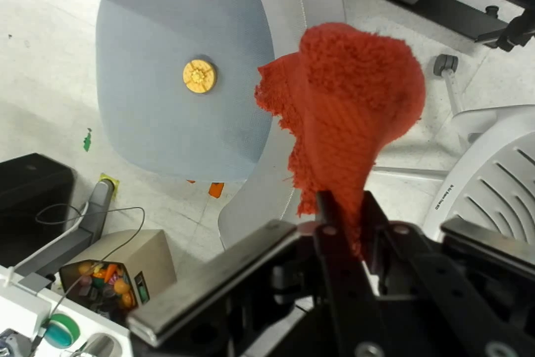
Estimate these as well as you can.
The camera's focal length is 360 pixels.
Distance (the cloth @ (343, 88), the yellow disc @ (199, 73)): 73 cm
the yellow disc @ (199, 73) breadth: 7 cm
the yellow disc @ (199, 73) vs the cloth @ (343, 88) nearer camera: The cloth
